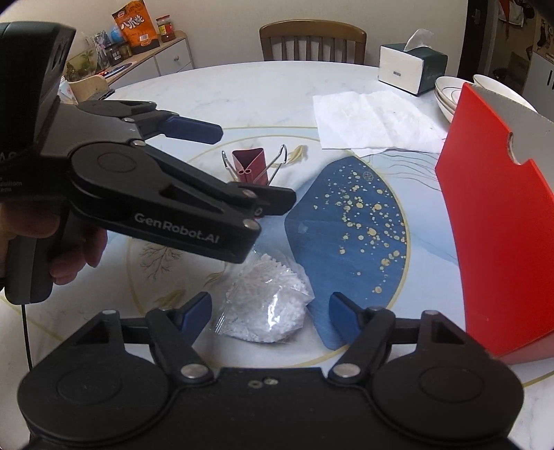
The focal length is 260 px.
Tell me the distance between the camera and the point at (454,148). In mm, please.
184 mm.
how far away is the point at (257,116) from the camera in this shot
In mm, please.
321 mm.
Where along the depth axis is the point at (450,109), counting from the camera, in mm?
243 mm.
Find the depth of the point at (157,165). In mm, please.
103 mm.
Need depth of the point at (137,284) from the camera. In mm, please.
189 mm.
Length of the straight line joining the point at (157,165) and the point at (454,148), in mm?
239 mm.
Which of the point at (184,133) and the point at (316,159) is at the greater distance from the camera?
The point at (316,159).
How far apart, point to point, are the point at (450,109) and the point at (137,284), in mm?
400 mm.
